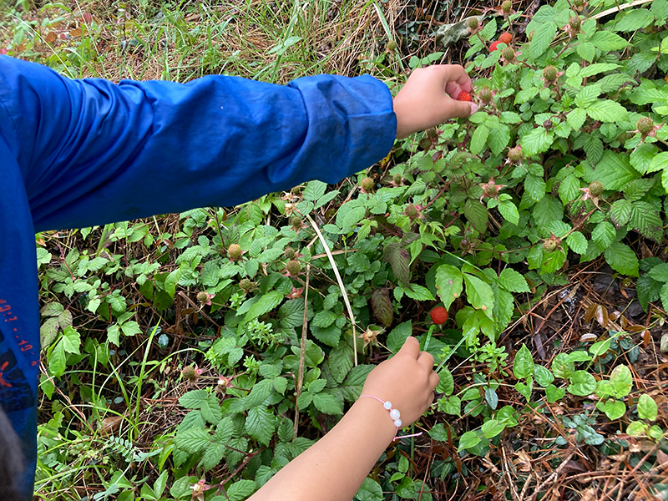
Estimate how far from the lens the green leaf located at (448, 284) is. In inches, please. Estimated at 26.3 in.
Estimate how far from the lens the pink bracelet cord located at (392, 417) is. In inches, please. Estimated at 22.4 in.
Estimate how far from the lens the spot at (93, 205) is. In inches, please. Estimated at 20.6 in.
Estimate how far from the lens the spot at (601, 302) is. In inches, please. Estimated at 26.8 in.
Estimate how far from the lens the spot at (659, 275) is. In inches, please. Estimated at 24.7 in.
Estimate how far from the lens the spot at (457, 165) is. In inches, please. Estimated at 25.2 in.
